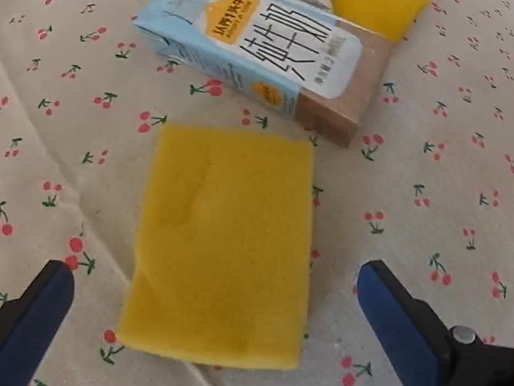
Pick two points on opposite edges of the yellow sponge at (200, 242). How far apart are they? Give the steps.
True span ≈ 5.9 cm
Endpoints: (138, 231), (309, 262)
Span in pixels = √((309 − 138)² + (262 − 231)²) = 174 px
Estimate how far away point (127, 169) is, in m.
0.154
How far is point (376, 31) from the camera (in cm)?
16.2
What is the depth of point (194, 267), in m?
0.107
